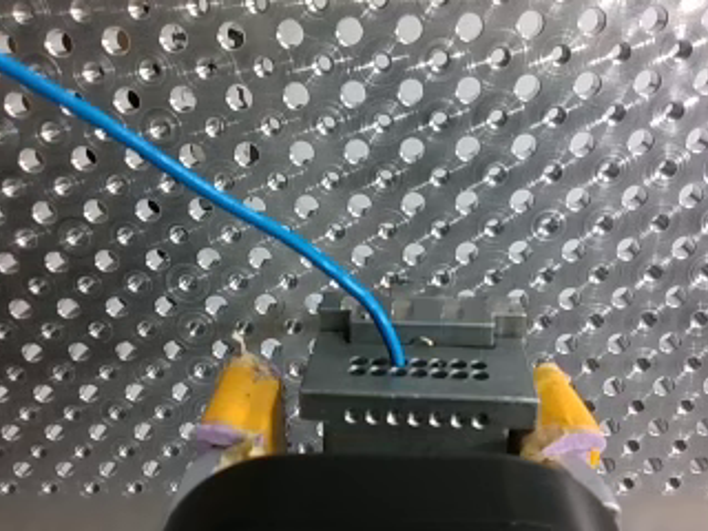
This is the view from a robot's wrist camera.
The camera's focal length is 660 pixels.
Q1. please estimate depth for pixel (401, 372)
Answer in centimetres.
A1. 13.5

Q2. Which has more distance from the camera: pixel (211, 105) or pixel (644, 492)?
A2. pixel (644, 492)

Q3. Depth of pixel (693, 193) from the viewer? Answer in centimetres.
A3. 23.2

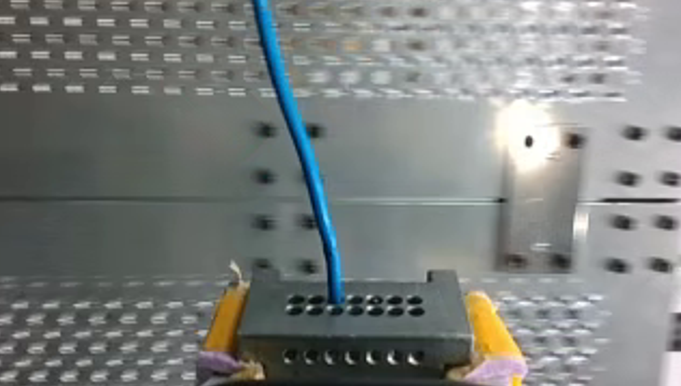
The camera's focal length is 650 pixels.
Q4. please estimate depth for the small plate at pixel (539, 201)
Answer in centimetres.
A4. 43.4

Q5. Depth of pixel (261, 100) from the viewer? Answer in centimetres.
A5. 41.7

